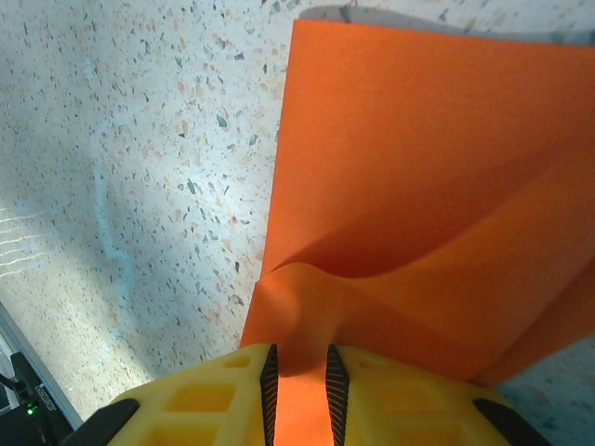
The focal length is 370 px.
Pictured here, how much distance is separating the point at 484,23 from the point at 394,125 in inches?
0.79

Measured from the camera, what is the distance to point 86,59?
0.139m

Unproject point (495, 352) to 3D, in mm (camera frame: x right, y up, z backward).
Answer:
(35, -22, -64)

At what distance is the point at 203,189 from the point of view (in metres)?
0.112

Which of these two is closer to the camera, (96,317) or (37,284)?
(96,317)

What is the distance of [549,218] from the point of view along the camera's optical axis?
5.3 cm

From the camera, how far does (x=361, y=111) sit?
6.9 cm

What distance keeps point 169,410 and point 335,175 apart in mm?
54

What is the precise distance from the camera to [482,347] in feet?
0.212

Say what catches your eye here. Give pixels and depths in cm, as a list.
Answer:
- paper (418,186): 6.5 cm

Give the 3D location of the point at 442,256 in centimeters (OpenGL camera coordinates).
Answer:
(2.6, -0.5, -6.5)

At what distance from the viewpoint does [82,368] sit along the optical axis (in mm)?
267

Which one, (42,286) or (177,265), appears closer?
(177,265)

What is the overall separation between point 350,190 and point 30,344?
451 millimetres

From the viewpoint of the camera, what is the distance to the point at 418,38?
2.36 inches

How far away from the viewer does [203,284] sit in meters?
0.126

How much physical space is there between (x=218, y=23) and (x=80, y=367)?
10.91 inches

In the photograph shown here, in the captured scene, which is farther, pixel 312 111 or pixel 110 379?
pixel 110 379
